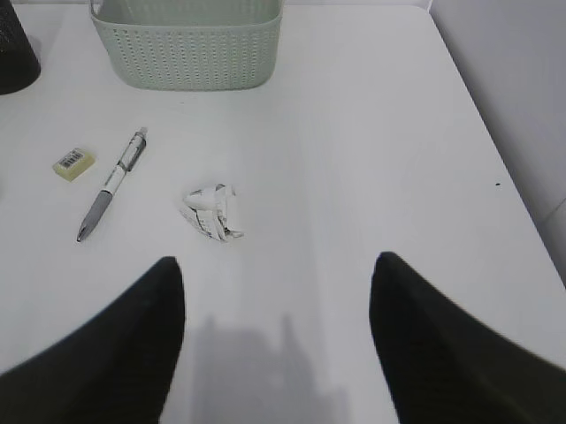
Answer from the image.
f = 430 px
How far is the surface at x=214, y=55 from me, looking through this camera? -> Around 47.0 cm.
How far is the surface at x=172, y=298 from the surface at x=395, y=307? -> Around 5.3 cm.
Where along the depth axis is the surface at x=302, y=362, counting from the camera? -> Around 33.1 cm.
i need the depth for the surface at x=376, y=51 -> Around 57.6 cm.
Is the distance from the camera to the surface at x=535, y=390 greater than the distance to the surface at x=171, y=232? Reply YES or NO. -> NO.
